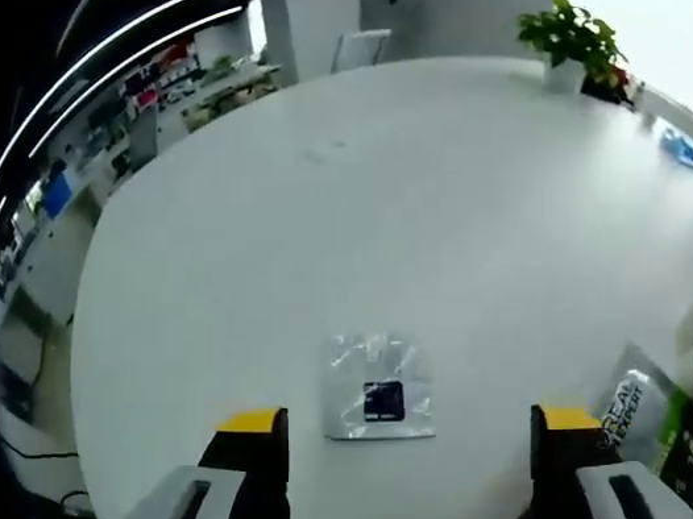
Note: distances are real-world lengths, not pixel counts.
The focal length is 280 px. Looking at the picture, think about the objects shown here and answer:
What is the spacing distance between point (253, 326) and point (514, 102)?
1.963ft

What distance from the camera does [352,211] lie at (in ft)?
0.798

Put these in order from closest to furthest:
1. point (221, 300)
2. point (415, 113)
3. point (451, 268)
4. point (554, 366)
point (554, 366)
point (451, 268)
point (221, 300)
point (415, 113)

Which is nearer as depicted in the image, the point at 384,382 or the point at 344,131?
the point at 384,382

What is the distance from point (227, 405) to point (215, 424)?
0.017m

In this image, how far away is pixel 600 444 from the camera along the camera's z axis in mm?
47

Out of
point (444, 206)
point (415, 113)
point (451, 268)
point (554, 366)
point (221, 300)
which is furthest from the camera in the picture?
point (415, 113)

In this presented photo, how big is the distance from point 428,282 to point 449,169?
15.0 centimetres

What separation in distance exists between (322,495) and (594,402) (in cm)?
16.4

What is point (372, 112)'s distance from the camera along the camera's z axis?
0.418 metres

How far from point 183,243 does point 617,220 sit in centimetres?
46.2

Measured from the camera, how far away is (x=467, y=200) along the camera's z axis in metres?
0.227

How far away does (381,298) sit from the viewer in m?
0.178

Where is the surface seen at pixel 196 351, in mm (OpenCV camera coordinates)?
(-115, 63, 180)

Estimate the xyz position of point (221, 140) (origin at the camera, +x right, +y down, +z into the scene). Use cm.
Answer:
(-26.1, -24.3, 49.2)

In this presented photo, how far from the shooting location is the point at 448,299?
0.167 metres

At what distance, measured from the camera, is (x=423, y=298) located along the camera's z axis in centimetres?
17.1

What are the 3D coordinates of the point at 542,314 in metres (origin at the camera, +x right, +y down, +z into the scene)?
(0.124, 0.033, 0.144)

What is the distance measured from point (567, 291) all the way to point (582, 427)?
12.0 cm

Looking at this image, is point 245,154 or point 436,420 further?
point 245,154

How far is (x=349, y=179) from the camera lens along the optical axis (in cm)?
27.9

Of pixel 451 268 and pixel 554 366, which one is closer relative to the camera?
pixel 554 366

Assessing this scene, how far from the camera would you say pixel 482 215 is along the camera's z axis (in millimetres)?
212
